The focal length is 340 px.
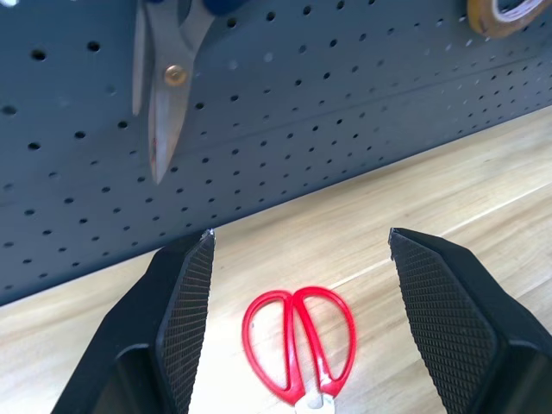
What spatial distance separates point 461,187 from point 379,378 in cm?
22.3

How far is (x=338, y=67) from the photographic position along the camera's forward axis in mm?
235

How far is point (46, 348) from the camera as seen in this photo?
0.811 ft

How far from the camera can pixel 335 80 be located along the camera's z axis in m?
0.24

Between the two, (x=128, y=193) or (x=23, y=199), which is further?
(x=128, y=193)

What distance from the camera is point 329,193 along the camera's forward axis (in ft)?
1.13

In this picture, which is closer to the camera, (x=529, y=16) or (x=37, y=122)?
(x=37, y=122)

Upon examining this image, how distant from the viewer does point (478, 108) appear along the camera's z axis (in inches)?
14.84

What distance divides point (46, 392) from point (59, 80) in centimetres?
20.8

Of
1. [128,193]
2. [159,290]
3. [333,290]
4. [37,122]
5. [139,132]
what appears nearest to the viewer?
[159,290]

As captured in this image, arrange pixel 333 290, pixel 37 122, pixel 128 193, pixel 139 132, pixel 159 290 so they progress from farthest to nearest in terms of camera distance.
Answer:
pixel 333 290 → pixel 128 193 → pixel 139 132 → pixel 37 122 → pixel 159 290

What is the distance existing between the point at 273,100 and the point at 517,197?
0.29 metres

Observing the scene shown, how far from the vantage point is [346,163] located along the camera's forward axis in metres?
0.34

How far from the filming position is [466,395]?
66 millimetres

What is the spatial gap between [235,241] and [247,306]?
0.06 m

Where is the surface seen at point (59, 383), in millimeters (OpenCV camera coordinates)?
(-152, 123, 235)

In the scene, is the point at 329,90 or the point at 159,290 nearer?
the point at 159,290

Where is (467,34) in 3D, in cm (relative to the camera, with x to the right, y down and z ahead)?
(15.6, -14.1, 27.2)

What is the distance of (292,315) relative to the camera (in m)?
0.27

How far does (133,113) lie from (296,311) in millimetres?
186

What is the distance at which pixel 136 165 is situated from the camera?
8.75 inches

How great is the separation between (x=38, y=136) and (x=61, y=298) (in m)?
0.15

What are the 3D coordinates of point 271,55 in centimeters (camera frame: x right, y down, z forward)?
(-0.3, -9.2, 20.4)
